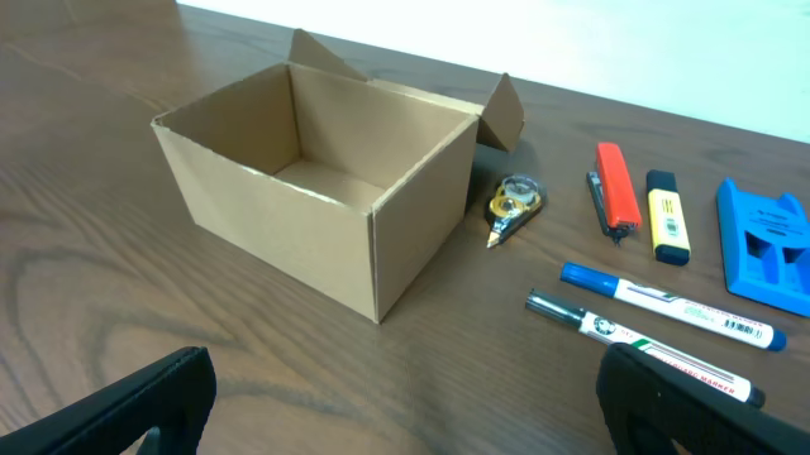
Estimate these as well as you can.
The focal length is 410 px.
Sideways adjustment for the yellow marker seen at x=667, y=225 (cm)?

Right: 21.9cm

After going 10cm forward, am I still short of the blue-capped whiteboard marker seen at x=752, y=333? Answer yes or no.

Yes

How far ahead along the tool axis is the yellow marker seen at x=667, y=225 from the TCP (cm)?

23.7cm

Which way is the blue pack, left or right of the gripper jaws?

Right

Gripper needs to go left or right to reach the blue-capped whiteboard marker seen at x=752, y=333?

Right

How much more forward travel do the fingers need to be level with the blue pack (cm)?

22.4cm

